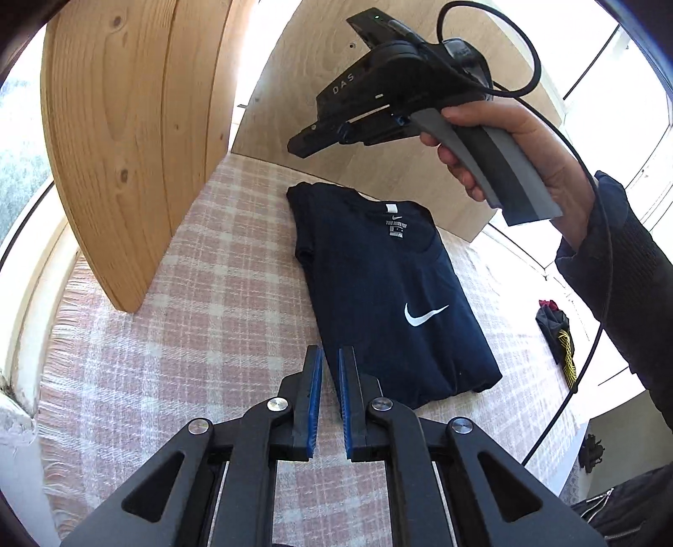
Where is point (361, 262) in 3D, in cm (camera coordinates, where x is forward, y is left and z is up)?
(27.2, -3.1, 2.2)

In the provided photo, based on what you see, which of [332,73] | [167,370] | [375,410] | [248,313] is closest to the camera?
[375,410]

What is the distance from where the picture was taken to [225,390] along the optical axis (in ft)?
0.530

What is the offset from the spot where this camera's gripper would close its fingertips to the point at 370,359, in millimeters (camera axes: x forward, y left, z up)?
(88, -34, -32)

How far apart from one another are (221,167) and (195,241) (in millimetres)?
145

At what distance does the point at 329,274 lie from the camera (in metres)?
0.252

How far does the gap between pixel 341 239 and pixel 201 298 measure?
0.157 meters

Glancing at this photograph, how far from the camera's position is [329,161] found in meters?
0.400

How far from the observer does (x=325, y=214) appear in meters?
0.292

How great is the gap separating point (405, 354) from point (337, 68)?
0.381m

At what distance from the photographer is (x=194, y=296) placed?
0.190m

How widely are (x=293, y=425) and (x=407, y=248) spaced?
29.7 cm

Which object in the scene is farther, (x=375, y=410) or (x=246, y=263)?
(x=246, y=263)

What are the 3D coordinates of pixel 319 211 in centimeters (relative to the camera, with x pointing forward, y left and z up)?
(29.2, 1.6, 8.4)

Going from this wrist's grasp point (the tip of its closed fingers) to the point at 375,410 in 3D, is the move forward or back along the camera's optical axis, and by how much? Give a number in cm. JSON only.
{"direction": "back", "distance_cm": 5.7}

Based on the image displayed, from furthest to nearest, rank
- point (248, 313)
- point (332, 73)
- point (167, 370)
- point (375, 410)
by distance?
point (332, 73) > point (248, 313) > point (167, 370) > point (375, 410)

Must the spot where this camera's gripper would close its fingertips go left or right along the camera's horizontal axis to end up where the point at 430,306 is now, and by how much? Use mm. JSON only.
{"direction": "right", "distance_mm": 114}

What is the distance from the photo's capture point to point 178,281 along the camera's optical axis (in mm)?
189

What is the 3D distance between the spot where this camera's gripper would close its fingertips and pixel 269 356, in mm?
82

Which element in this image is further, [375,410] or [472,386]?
[472,386]

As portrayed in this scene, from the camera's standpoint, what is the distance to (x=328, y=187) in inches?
13.08

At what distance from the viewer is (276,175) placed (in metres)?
0.347

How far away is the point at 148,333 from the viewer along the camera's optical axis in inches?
6.04

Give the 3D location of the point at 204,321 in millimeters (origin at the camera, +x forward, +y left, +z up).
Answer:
(183, 100, -29)

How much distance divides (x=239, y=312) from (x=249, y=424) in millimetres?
148

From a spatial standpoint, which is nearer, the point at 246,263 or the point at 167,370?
the point at 167,370

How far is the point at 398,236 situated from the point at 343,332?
0.175 m
